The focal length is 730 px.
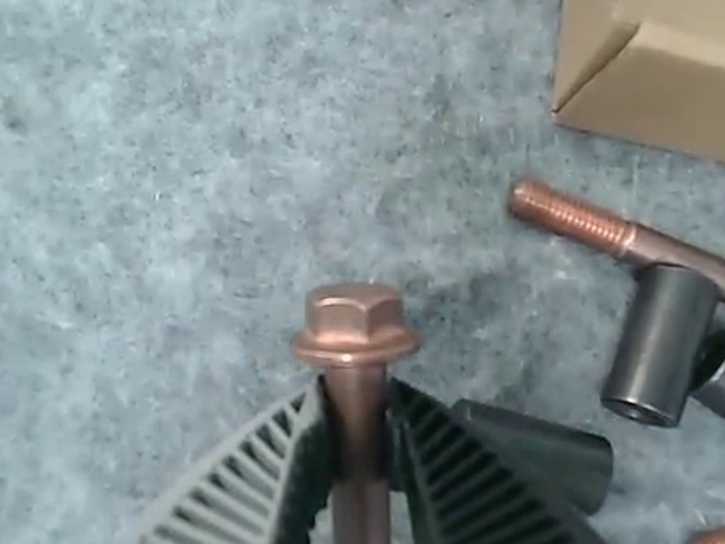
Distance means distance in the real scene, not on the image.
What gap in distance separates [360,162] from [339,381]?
53 mm

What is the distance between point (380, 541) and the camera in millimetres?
126

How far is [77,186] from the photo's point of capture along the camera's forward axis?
0.489ft

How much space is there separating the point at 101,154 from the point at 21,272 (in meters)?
0.028

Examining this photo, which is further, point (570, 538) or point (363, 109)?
point (363, 109)

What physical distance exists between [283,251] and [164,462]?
48mm

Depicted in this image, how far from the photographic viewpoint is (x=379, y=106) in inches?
6.12

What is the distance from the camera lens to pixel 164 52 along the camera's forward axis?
6.01 inches

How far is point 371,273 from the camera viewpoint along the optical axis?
5.95 inches

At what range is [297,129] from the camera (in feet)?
0.506

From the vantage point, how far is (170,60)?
0.153 m

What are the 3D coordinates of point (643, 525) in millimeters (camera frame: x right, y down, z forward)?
(60, 54, 150)

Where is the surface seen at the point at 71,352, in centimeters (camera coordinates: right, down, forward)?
(-5.6, 1.6, 14.3)

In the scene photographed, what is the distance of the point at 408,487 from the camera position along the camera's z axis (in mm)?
111

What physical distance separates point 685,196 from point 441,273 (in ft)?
0.192

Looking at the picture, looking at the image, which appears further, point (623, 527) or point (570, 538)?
point (623, 527)

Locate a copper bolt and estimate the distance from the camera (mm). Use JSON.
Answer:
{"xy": [353, 336], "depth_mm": 119}
